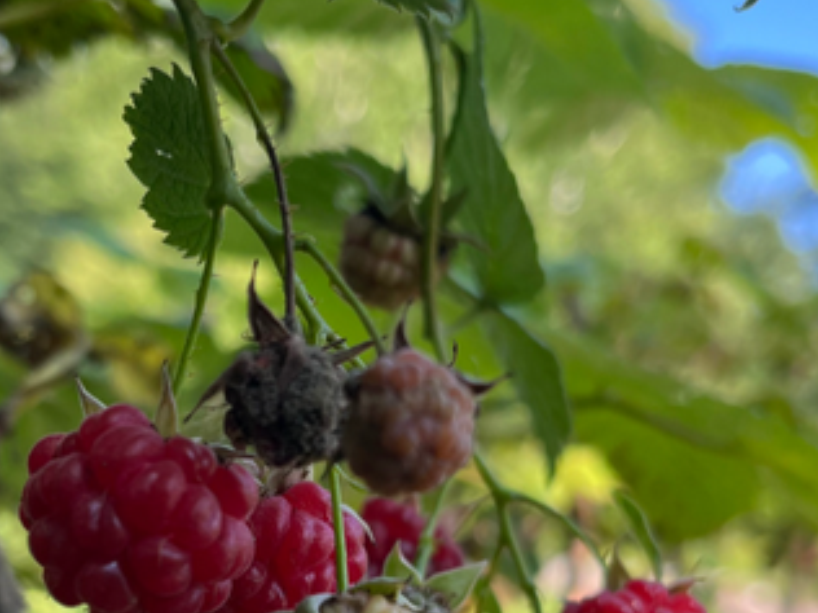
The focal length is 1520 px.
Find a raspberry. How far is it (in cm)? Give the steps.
Location: (135, 521)
Edges: (29, 474), (247, 567)
Apparent span = √((247 - 29)² + (567 - 474)²) = 237 px
True span ≈ 2.1 cm
Distance = focal length · true span / apparent span = 1520 · 2.1 / 237 = 13.5 cm
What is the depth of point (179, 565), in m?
0.13
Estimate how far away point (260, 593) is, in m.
0.15
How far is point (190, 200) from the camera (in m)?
0.14
